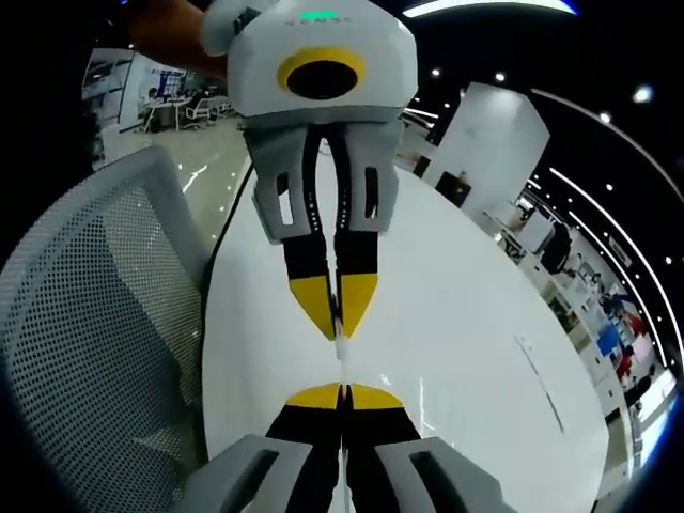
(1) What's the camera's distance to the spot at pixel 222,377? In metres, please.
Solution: 0.162 metres
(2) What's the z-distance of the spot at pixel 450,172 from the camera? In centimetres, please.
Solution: 210.0 centimetres
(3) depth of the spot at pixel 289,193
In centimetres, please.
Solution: 12.3 centimetres
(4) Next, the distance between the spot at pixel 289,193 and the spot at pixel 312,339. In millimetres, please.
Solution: 162 millimetres
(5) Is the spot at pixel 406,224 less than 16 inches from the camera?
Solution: no
